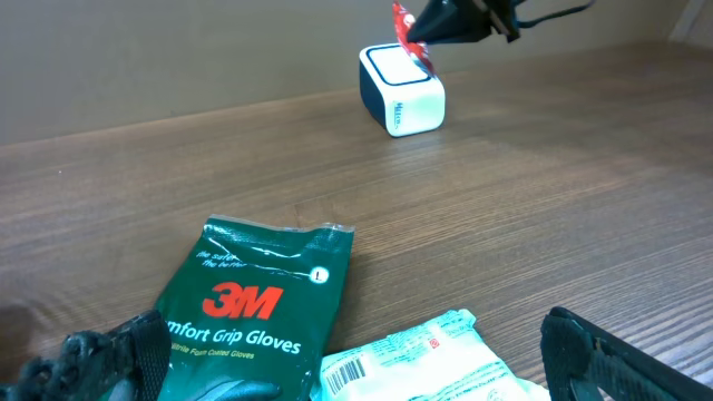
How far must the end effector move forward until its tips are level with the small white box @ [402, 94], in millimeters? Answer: 401mm
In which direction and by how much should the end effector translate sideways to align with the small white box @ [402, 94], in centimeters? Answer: 5.6cm to the right
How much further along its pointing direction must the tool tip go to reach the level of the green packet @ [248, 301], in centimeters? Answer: 13.2cm
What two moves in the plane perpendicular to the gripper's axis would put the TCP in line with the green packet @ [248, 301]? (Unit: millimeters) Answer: 78mm to the left, 108mm down
